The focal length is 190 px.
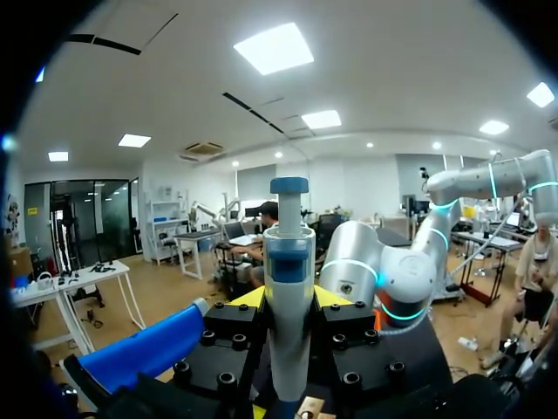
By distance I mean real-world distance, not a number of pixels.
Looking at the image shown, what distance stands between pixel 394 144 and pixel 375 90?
2.339 metres

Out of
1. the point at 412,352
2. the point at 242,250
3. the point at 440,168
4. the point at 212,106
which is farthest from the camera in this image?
the point at 440,168

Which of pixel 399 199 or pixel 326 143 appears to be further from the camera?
pixel 399 199

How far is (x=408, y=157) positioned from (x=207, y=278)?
5.789 meters

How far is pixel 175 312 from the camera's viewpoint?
1.737 m

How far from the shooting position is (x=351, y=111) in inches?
98.67

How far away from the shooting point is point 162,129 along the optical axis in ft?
7.849

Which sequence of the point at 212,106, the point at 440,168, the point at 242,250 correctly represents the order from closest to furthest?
1. the point at 242,250
2. the point at 212,106
3. the point at 440,168

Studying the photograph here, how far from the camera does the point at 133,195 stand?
4.240m

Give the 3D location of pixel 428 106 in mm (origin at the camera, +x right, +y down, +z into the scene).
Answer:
(2157, -1720, 1816)

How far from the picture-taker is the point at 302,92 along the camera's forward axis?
6.580ft

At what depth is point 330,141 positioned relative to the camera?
384.0 cm

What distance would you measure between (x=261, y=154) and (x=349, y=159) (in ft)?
8.147

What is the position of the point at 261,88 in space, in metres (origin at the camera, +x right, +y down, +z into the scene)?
(-0.318, -1.604, 1.870)

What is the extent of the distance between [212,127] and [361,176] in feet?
13.143

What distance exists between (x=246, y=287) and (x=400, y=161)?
5.027 m

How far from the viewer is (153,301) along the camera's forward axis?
187.2 cm

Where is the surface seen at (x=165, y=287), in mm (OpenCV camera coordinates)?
(-1976, 1119, 2364)

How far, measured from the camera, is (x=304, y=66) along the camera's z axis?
147.1 centimetres

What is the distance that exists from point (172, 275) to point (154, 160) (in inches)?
120.60

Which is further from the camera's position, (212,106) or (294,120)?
(294,120)

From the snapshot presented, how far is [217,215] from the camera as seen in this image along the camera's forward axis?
2753 millimetres

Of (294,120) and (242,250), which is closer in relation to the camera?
(242,250)
